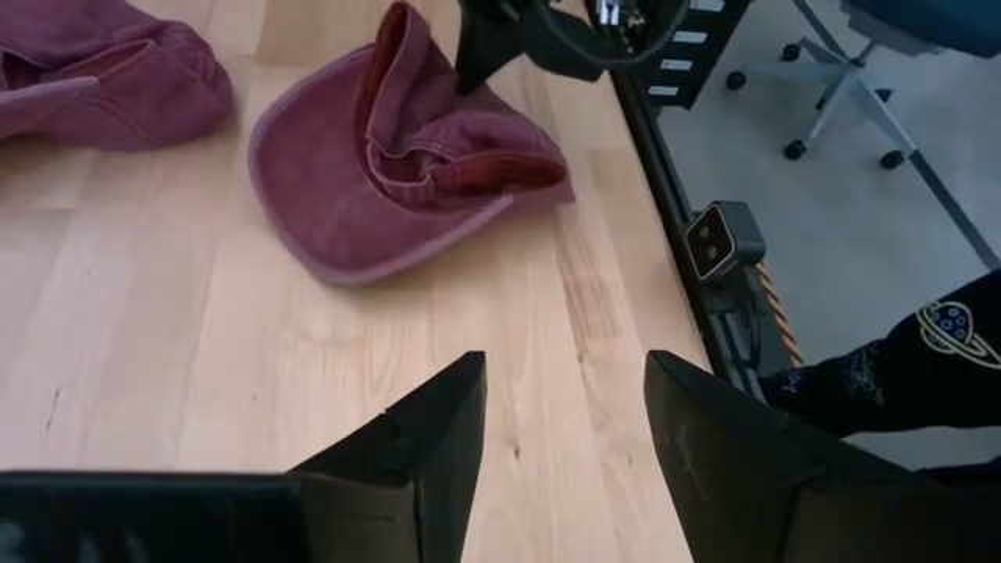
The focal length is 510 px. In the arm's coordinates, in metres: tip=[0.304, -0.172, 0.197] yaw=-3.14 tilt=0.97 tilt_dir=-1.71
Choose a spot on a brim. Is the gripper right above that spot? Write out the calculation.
Brim: at (337, 235)
Spot straight below the gripper: (450, 532)
Gap right in the image ≈ -0.091 m
Gap up in the image ≈ 0.176 m
Image right, in the arm's axes = (cos(yaw), sin(yaw)) = (cos(-3.14), sin(-3.14)) = (-1.000, -0.002)
Image up, in the arm's axes = (-sin(yaw), cos(yaw)) = (0.002, -1.000)
Move = gap right * image right + gap up * image up = -0.091 * (-1.000, -0.002) + 0.176 * (0.002, -1.000) = (0.091, -0.176) m
New position = tip + move = (0.304, -0.172) + (0.091, -0.176) = (0.395, -0.348) m
Distance to move = sqrt(0.091^2 + (-0.176)^2) = 0.198 m
Lined up (within 0.02 m)? 0.198 >= 0.02, so no
